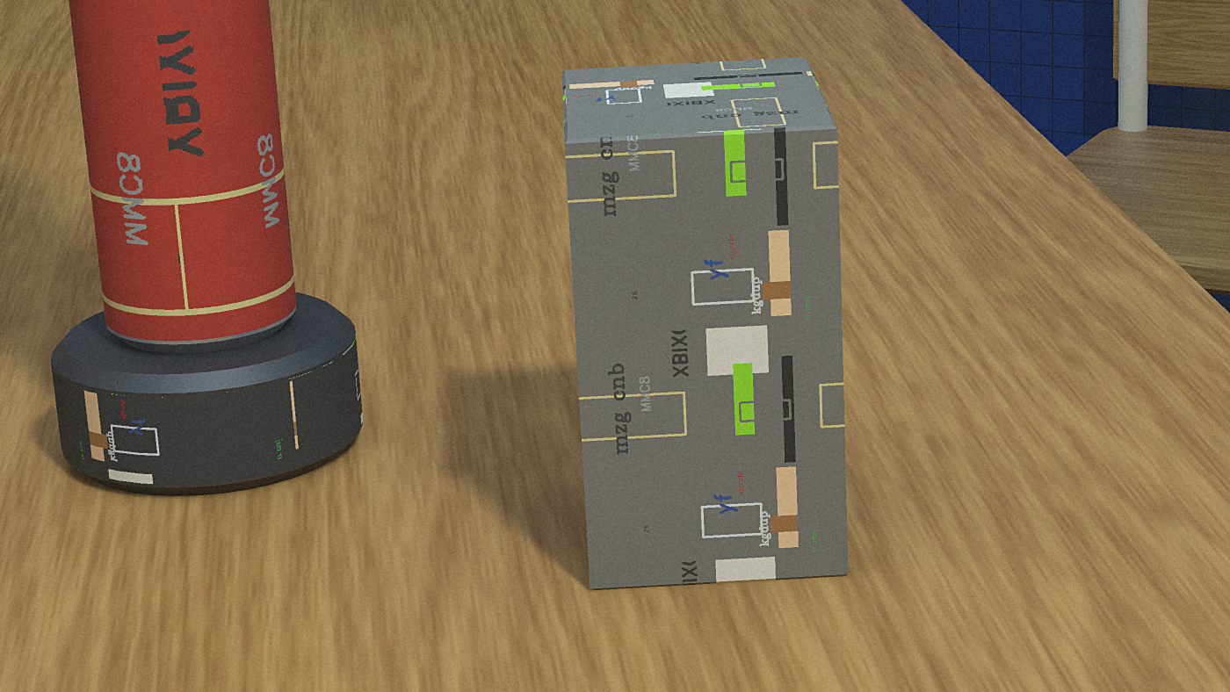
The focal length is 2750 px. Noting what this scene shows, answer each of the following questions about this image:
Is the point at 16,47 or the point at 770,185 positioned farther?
the point at 16,47

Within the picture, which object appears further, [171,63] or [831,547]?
[171,63]

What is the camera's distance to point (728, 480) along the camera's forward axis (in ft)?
2.175

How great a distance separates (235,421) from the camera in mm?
737

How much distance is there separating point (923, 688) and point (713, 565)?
77 mm

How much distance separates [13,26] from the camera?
53.94 inches

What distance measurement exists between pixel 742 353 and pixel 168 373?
0.171 m

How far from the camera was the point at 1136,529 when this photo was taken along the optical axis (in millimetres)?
692

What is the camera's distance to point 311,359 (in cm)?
74.9

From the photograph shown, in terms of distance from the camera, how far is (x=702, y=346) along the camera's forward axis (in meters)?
0.652

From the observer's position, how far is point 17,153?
1.122m

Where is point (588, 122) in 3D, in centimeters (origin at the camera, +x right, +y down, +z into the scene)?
(-0.6, -5.3, 65.0)

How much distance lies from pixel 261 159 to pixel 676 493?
161 mm

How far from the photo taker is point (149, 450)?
2.424 feet

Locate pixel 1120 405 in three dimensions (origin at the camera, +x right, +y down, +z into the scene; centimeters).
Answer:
(14.3, 1.7, 77.7)

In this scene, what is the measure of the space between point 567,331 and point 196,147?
173 mm

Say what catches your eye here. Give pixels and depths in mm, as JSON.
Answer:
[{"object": "can", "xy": [208, 407], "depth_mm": 734}]

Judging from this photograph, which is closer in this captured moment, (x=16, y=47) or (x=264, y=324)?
(x=264, y=324)
